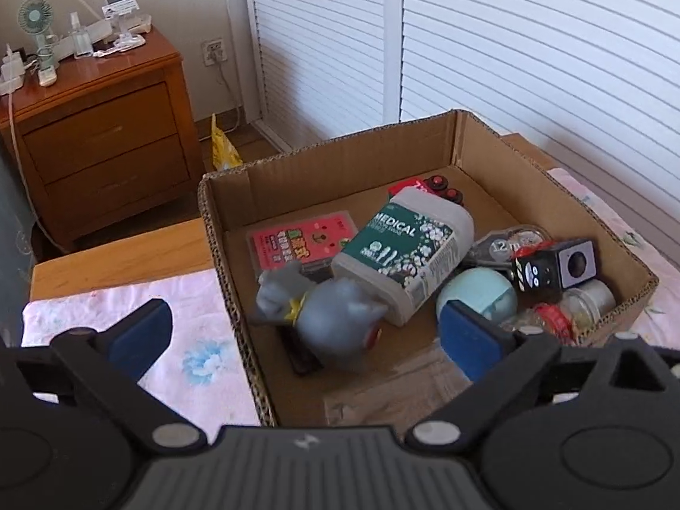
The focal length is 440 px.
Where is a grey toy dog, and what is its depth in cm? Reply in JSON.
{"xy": [335, 316], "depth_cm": 23.6}
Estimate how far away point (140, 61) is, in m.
0.953
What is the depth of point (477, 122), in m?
0.381
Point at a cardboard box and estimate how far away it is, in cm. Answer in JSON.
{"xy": [342, 174], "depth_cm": 39.2}
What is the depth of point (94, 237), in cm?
117.2
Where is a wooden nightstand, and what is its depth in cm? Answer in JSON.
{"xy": [107, 142], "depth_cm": 100.7}
